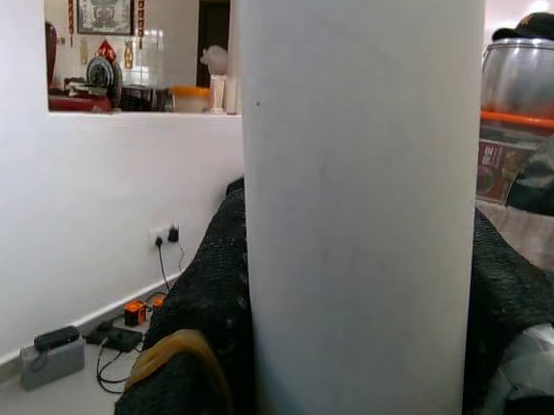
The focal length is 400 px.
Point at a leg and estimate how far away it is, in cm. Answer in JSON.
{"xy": [361, 185], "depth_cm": 5.3}
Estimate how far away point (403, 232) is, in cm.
5.4
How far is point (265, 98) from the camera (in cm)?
5.7
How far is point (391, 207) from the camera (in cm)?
5.3
